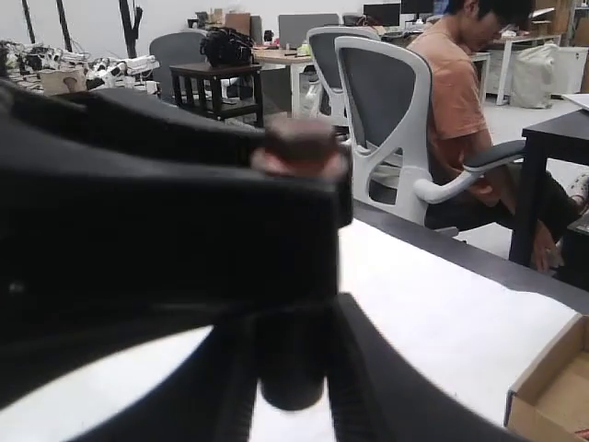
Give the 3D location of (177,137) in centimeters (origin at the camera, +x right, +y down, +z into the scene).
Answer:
(-3.1, -1.7, 12.0)

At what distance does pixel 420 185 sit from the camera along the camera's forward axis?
145.0 cm

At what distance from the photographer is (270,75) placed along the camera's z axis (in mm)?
4239

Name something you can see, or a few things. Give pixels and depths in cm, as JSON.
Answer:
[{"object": "white chair", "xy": [387, 100], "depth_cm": 144.3}]

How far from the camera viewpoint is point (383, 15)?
5434mm

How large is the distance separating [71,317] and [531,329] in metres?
0.515

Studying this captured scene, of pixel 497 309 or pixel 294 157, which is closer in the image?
pixel 294 157

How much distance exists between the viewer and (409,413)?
0.221ft

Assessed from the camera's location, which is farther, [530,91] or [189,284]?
[530,91]

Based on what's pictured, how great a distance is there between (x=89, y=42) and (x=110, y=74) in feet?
8.299

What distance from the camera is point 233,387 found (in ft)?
0.249

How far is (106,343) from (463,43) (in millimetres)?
1652

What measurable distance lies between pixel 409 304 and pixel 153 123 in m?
0.480

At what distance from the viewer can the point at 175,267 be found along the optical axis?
86 millimetres

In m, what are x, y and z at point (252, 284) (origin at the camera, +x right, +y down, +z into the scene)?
(-0.008, 0.015, 0.084)

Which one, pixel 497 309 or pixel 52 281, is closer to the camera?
pixel 52 281

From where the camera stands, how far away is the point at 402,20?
5.574 meters

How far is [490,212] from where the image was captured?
1.550 m
